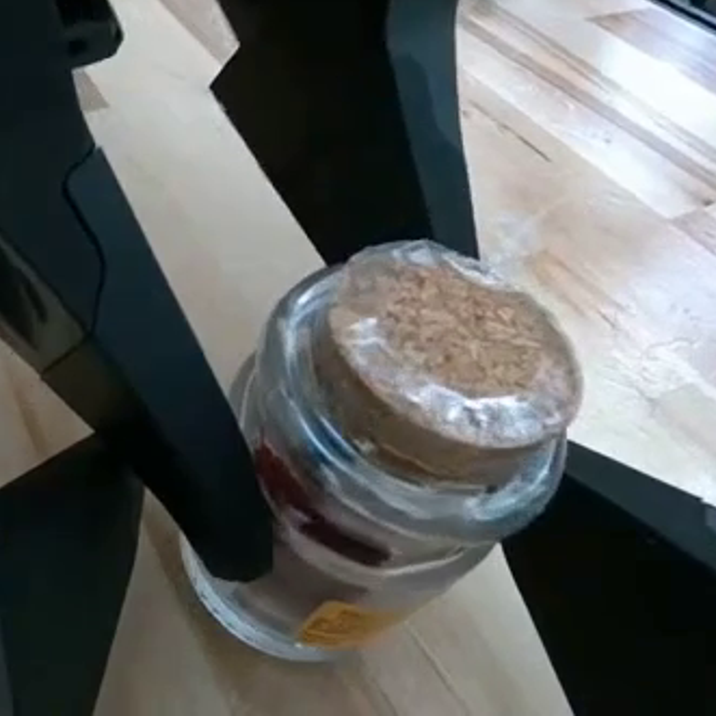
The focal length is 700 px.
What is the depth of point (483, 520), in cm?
7.8
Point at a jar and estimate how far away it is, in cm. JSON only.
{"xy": [407, 392], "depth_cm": 7.5}
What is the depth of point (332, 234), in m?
0.125
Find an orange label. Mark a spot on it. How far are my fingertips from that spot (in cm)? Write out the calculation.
Where the fingertips would meet: pixel (325, 455), depth ≈ 11.0 cm
Orange label: pixel (345, 626), depth ≈ 9.9 cm
Forward = object depth − fingertip depth = 9.9 − 11.0 = -1.1 cm
Right of the fingertips ≈ 0.2 cm
Down from the fingertips ≈ 2.2 cm
Straight-line distance = √(forward² + right² + down²) = √((-1.1)² + 0.2² + 2.2²) = 2.5 cm
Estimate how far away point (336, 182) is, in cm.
11.9
